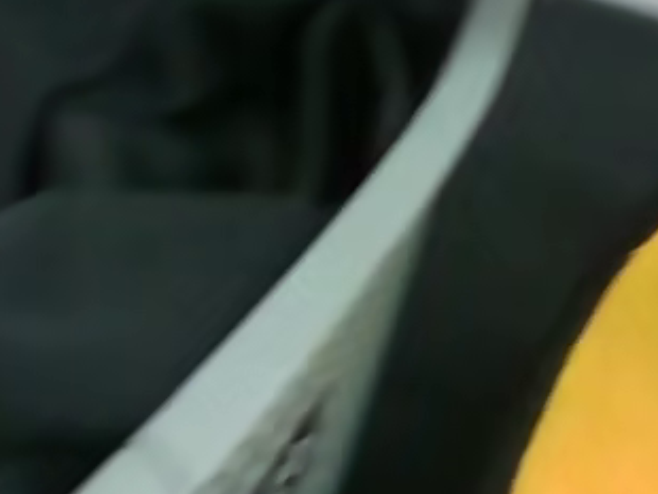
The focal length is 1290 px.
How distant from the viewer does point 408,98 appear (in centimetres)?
24.8

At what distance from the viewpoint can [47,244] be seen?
168mm

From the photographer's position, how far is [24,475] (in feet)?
0.460

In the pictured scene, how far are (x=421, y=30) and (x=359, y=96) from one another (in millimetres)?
40

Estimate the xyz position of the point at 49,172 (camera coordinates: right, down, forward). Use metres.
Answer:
(-0.048, -0.013, 0.221)

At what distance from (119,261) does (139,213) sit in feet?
0.046

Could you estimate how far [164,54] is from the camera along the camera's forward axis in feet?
0.856

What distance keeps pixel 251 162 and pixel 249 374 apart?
11.8 cm

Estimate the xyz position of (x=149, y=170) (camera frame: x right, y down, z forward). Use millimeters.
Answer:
(-34, -15, 244)

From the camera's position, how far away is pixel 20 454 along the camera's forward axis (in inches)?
5.50

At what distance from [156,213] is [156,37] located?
0.084 meters

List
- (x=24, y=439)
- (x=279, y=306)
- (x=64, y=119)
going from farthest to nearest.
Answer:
(x=64, y=119)
(x=279, y=306)
(x=24, y=439)

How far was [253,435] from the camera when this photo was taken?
6.35 inches

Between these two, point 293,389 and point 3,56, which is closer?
point 293,389

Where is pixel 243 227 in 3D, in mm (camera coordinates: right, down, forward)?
(-13, -3, 196)

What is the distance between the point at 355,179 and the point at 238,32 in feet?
0.190

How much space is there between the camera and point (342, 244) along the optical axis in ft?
0.647

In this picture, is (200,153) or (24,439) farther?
(200,153)

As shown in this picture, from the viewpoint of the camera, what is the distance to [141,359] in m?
0.160

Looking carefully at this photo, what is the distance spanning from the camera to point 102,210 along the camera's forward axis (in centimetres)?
18.2

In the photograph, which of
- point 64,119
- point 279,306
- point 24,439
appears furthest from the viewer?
point 64,119

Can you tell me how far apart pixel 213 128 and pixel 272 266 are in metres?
0.085
